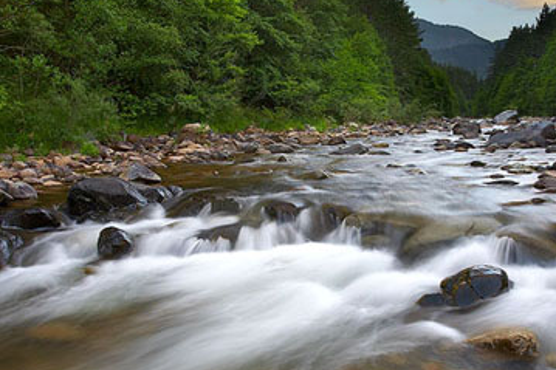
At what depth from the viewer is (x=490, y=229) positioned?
5.19m

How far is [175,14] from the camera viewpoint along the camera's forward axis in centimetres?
1467

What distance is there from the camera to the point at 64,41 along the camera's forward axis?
13.2 meters

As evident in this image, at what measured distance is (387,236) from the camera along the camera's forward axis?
549 centimetres

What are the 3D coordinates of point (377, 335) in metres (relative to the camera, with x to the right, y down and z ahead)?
(0.80, 1.20, 3.50)

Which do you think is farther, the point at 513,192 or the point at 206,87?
the point at 206,87

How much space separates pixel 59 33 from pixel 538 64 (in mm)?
54114

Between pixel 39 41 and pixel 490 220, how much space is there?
1137 cm

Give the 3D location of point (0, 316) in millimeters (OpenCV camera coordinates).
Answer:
(-2419, 1169, 4114)

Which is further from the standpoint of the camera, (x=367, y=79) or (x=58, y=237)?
(x=367, y=79)

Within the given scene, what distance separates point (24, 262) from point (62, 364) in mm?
2392

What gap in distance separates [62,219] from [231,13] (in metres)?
12.5

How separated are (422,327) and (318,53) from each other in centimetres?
2419

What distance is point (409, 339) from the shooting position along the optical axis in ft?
10.9

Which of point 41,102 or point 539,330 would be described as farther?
point 41,102

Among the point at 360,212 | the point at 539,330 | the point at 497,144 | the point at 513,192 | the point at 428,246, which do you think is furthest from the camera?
the point at 497,144

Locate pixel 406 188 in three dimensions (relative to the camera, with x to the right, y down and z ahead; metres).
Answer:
(2.34, 0.07, 7.98)

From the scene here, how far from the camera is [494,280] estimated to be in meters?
3.84

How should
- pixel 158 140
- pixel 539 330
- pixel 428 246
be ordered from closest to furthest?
pixel 539 330
pixel 428 246
pixel 158 140

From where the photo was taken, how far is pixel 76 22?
44.1ft

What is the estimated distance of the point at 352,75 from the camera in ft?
95.7

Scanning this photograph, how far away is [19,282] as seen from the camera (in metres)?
4.78

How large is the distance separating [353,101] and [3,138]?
2078 centimetres
